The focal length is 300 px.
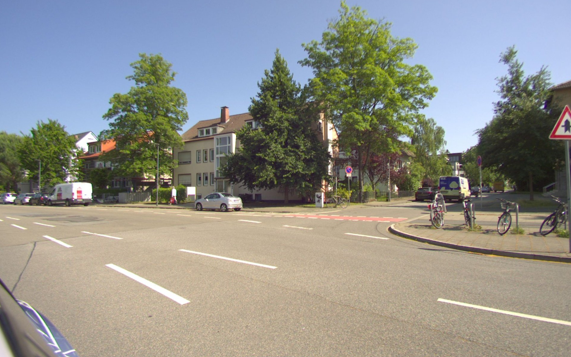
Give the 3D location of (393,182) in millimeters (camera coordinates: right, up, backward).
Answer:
(14303, -534, -39645)

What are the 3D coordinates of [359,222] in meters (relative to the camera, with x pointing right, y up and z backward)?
(3.39, -1.95, -13.77)

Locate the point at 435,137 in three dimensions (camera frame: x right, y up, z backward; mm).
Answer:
(25206, 6604, -50338)

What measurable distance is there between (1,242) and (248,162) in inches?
647

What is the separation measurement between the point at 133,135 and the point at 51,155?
18510mm

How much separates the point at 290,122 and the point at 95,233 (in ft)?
59.4

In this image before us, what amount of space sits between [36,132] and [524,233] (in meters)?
55.8

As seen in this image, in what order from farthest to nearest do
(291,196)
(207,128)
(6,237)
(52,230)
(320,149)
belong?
(207,128) → (291,196) → (320,149) → (52,230) → (6,237)

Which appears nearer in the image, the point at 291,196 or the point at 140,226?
the point at 140,226

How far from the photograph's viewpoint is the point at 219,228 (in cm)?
1145

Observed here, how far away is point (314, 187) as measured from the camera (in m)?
25.2

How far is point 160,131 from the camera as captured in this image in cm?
3235

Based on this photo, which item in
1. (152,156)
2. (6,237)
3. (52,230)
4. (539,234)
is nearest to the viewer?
(539,234)

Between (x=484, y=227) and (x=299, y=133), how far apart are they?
53.9 ft

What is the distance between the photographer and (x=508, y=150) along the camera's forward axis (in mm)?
22647

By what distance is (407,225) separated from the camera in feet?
37.7

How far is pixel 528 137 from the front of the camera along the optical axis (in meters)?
21.0

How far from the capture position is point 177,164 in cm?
3634

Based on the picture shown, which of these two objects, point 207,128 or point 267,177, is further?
point 207,128

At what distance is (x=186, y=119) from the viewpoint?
37.8 m

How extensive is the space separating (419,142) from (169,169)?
134ft

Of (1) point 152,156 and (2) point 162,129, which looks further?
(1) point 152,156

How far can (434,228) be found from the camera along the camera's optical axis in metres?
10.6
